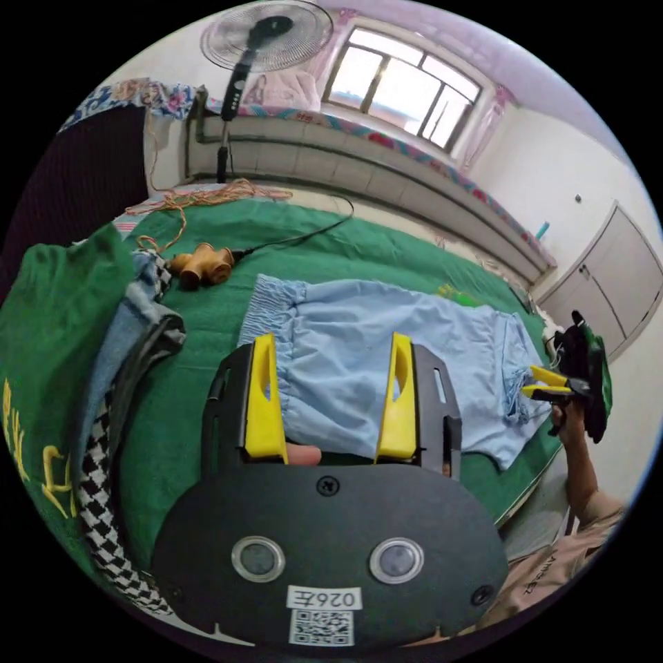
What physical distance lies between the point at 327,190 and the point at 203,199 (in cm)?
91.1

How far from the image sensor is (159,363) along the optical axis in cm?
19.5

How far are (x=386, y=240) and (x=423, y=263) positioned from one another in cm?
12.6

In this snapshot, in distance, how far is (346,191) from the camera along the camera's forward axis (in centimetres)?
104.6

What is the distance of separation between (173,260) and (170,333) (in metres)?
0.177

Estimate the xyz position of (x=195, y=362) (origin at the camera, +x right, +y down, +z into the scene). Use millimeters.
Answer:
(-181, 33, 214)

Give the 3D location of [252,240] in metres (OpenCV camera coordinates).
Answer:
(-0.183, -0.216, 0.381)

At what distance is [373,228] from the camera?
0.529 meters

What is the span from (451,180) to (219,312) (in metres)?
1.560

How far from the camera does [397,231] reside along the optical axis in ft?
1.878

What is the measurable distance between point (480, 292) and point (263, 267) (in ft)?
2.251

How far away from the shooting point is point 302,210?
1.568ft

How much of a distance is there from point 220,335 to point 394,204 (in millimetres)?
1388

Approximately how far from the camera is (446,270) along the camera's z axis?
544mm

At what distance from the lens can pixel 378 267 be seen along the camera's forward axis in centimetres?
44.9

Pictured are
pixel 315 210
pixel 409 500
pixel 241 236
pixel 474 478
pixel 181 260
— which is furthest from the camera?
pixel 315 210

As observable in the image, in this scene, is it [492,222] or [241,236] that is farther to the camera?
[492,222]

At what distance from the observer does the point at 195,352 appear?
22.1 centimetres

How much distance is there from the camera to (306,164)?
884 millimetres

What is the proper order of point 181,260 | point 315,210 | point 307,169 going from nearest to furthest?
1. point 181,260
2. point 315,210
3. point 307,169

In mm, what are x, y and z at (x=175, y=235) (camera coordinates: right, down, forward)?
(-379, -243, 330)

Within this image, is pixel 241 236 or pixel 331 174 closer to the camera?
pixel 241 236
